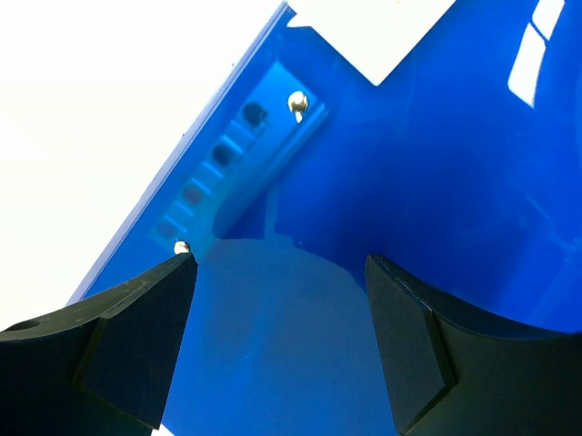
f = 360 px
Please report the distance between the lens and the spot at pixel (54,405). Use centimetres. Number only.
6.5

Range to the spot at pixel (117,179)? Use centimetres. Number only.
17.6

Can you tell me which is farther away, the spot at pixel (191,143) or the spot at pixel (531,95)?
spot at pixel (191,143)

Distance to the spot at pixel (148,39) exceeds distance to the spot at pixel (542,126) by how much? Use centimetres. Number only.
3.0

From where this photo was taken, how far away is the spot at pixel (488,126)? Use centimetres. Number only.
12.7

